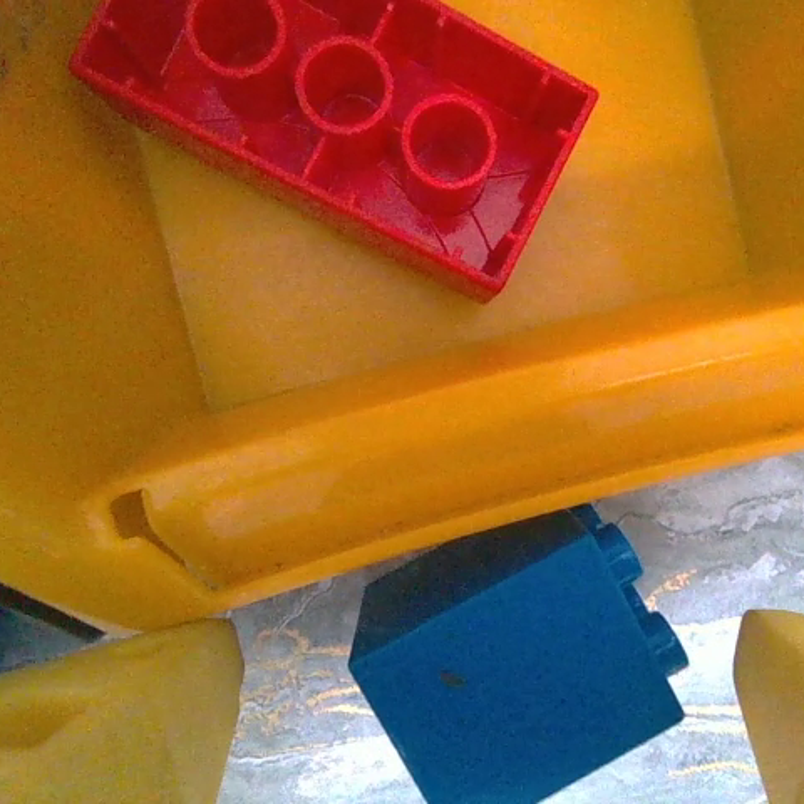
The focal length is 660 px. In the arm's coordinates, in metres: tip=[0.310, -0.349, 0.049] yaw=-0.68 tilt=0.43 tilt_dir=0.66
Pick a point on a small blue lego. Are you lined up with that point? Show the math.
Small blue lego: pixel (513, 662)
Going straight down, the gripper lands at: (484, 650)
Gap right in the picture ≈ 0.003 m
Gap up in the picture ≈ -0.001 m
Picture right, in the arm's axes = (cos(yaw), sin(yaw)) = (cos(-0.68), sin(-0.68)) = (0.778, -0.629)
Picture up, in the arm's axes = (-sin(yaw), cos(yaw)) = (0.629, 0.778)
Move = gap right × picture right + gap up × picture up = 0.003 × (0.778, -0.629) + (-0.001) × (0.629, 0.778) = (0.002, -0.003) m
Goal = tip + move = (0.310, -0.349) + (0.002, -0.003) = (0.312, -0.352) m
Distance to move = √(0.002² + (-0.003)²) = 0.004 m
Lined up (within 0.02 m)? 0.004 < 0.02, so yes
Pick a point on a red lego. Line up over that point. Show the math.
Red lego: pixel (417, 129)
Going straight down, the gripper lands at: (484, 650)
Gap right in the picture ≈ -0.009 m
Gap up in the picture ≈ 0.073 m
Picture right, in the arm's axes = (cos(yaw), sin(yaw)) = (cos(-0.68), sin(-0.68)) = (0.778, -0.629)
Picture up, in the arm's axes = (-sin(yaw), cos(yaw)) = (0.629, 0.778)
Move = gap right × picture right + gap up × picture up = -0.009 × (0.778, -0.629) + 0.073 × (0.629, 0.778) = (0.039, 0.062) m
Goal = tip + move = (0.310, -0.349) + (0.039, 0.062) = (0.349, -0.287) m
Distance to move = √(0.039² + 0.062²) = 0.073 m
Lined up before moving (within 0.02 m)? 0.073 ≥ 0.02, so no
